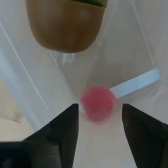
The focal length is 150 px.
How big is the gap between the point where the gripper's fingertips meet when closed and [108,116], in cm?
4.1

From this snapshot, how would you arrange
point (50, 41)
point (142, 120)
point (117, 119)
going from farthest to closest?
1. point (117, 119)
2. point (50, 41)
3. point (142, 120)

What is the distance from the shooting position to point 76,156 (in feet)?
0.515

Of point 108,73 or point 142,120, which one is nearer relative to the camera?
point 142,120

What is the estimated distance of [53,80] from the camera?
13.9 centimetres

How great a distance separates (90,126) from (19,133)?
0.071m

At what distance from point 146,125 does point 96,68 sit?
0.254 feet

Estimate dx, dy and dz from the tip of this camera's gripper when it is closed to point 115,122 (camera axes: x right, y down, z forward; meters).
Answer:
(0.018, 0.018, 0.040)

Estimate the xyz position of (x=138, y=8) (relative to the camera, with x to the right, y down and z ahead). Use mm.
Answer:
(47, -64, 127)

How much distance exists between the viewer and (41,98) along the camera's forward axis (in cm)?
14.3

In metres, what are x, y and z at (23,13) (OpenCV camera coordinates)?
(-0.050, -0.059, 0.127)

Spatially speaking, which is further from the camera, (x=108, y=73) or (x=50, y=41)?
(x=108, y=73)

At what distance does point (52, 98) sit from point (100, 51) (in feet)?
0.204

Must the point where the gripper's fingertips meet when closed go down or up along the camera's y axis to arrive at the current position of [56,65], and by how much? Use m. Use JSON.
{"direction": "up", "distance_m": 0.036}

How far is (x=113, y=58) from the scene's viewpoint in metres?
0.136

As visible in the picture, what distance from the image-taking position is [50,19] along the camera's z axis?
0.086 meters

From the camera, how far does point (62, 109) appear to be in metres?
0.146

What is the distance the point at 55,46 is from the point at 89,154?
0.380 feet

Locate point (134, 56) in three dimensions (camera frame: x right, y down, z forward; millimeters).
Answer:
(45, -25, 136)

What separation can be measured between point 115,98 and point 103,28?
65 mm

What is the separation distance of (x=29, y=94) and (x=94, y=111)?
0.208 feet

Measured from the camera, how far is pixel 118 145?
15.5 centimetres

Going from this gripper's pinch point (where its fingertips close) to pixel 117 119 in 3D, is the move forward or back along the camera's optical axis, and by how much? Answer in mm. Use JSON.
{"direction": "forward", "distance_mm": 39}

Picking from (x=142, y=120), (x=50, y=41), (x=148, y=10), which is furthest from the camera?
(x=148, y=10)

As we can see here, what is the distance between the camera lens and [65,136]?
66mm

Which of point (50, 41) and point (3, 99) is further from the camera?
point (3, 99)

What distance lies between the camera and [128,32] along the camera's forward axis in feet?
0.430
